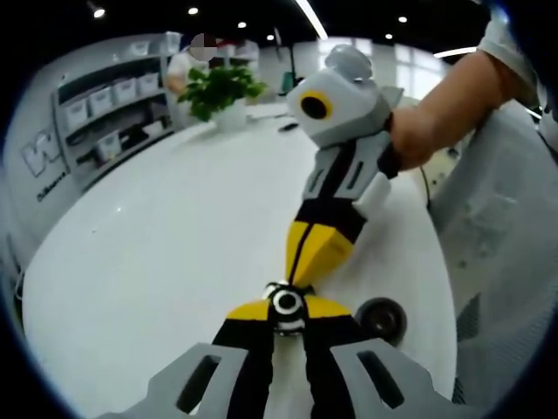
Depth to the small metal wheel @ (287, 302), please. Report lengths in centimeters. Close to 12.4 cm.
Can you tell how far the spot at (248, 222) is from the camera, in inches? 8.8 in.
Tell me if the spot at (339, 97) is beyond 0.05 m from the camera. Yep
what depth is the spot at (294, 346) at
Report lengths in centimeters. The depth is 10.9 cm.
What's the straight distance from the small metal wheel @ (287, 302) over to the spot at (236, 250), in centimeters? Around 8.7 cm.
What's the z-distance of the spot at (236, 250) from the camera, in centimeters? Maybe 18.9 cm.
